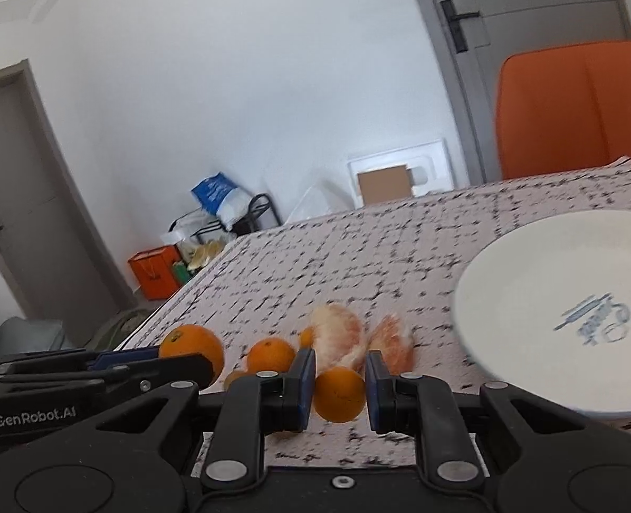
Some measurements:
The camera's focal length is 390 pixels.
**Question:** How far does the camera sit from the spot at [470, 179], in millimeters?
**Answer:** 1634

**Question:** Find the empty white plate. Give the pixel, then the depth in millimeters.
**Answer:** [601, 274], 240 mm

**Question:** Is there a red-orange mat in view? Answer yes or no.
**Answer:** No

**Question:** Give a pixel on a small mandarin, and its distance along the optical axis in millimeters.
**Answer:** [339, 393], 121 mm

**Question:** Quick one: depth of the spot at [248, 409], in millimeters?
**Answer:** 79

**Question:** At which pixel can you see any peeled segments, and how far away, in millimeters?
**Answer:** [338, 336], 279 mm

